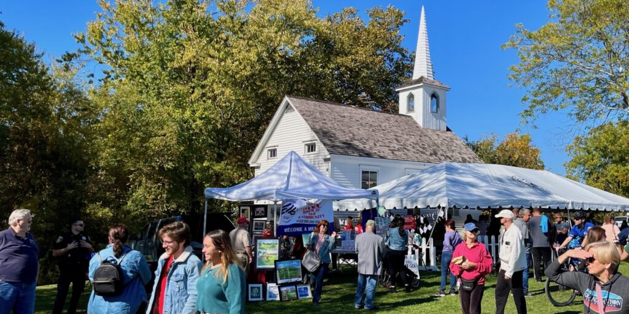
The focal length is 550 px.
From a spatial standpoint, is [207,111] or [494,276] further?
[207,111]

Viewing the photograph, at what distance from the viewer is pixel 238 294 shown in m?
4.34

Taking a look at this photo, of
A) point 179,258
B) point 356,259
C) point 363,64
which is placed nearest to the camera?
point 179,258

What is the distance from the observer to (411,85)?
36.4 m

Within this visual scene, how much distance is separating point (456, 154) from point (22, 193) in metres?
23.6

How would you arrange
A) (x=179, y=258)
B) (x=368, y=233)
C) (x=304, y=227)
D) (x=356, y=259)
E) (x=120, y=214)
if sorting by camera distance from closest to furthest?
(x=179, y=258), (x=368, y=233), (x=304, y=227), (x=356, y=259), (x=120, y=214)

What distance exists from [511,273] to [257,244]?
6014 millimetres

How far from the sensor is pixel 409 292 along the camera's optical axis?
13328mm

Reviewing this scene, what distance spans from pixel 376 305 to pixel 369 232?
174 cm

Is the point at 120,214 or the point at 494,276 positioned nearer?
the point at 494,276

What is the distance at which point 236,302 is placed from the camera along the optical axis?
4312 mm

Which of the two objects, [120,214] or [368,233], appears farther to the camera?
[120,214]

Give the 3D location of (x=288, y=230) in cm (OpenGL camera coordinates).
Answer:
(-63, -179, -1333)

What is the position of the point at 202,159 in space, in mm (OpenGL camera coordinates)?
(-5785, -143, -28281)

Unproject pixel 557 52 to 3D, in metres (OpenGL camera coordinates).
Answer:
(11.08, 4.77, -24.98)

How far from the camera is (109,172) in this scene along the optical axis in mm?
27453

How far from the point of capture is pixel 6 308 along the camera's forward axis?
670 centimetres

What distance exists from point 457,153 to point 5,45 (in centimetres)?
2472

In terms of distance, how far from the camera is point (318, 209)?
13961 millimetres

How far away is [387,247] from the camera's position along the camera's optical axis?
13.7 meters

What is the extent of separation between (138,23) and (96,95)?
15.2 ft

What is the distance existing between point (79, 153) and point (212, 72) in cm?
843

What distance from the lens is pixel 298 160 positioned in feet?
49.6
